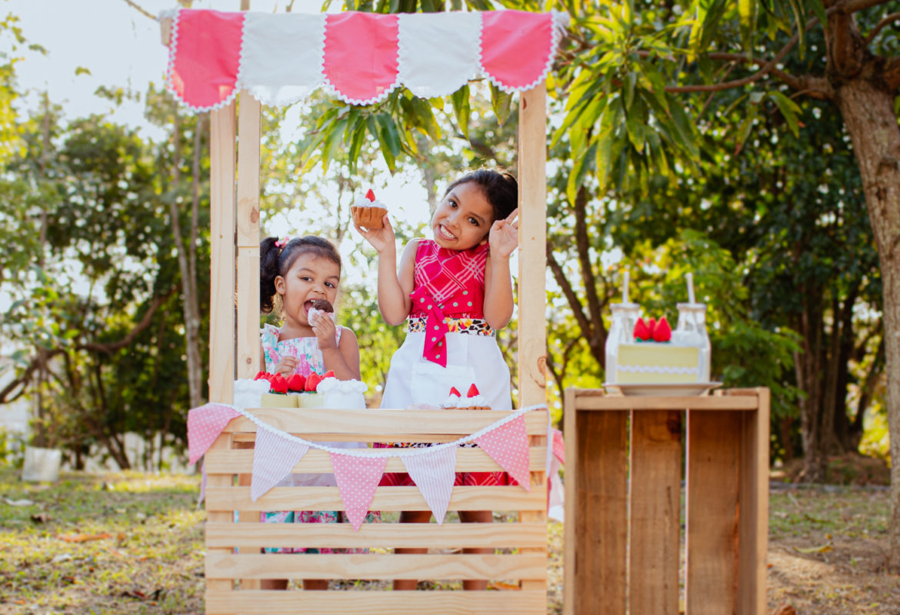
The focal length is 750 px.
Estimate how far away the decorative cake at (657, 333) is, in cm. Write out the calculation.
Endpoints: (627, 272), (627, 384)
Physical span ~ 26.5 cm
Span in pixels = 384 - 272 = 112 px
Depth = focal length * physical span / span in pixels = 750 * 26.5 / 112 = 177.5 cm
